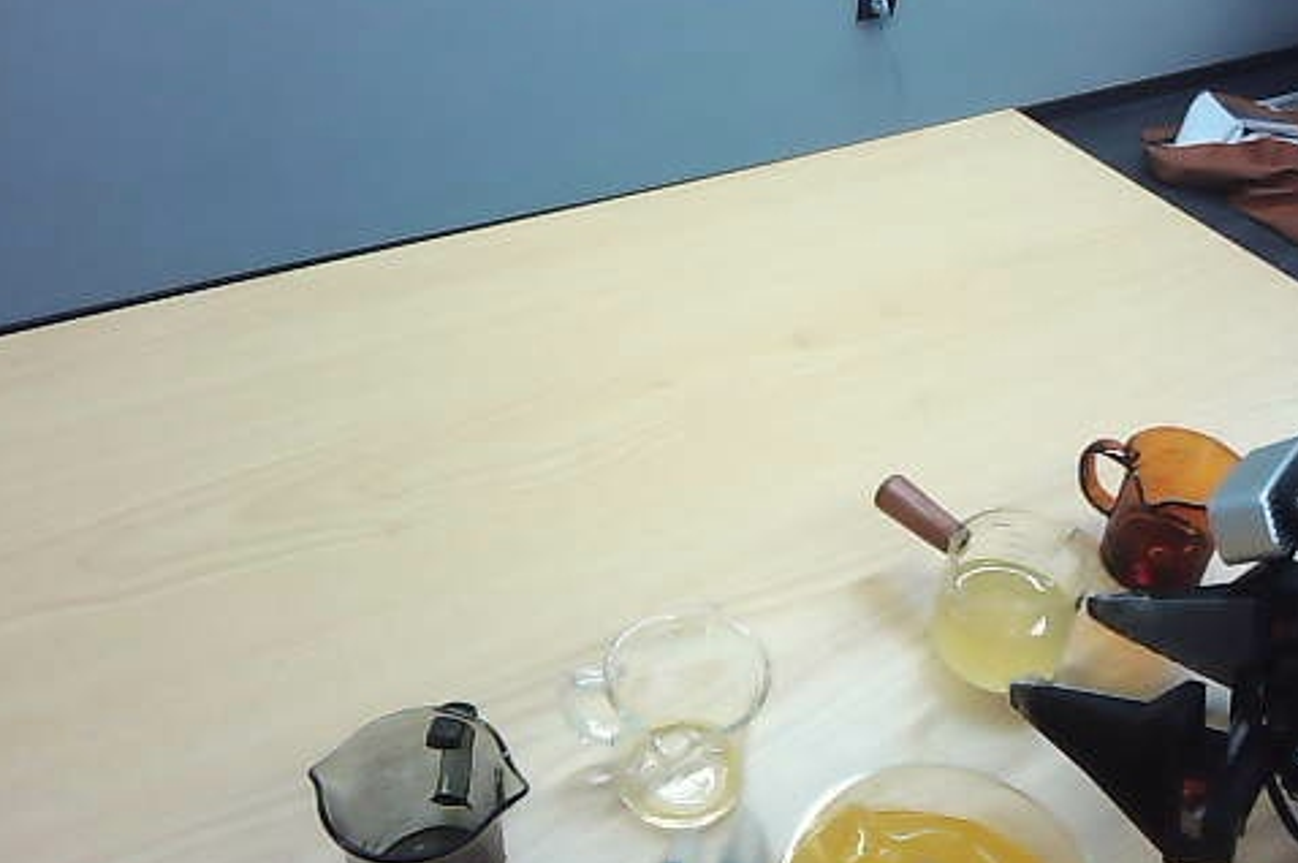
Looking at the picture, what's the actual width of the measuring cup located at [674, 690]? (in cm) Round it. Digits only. 8
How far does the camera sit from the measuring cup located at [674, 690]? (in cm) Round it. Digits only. 51
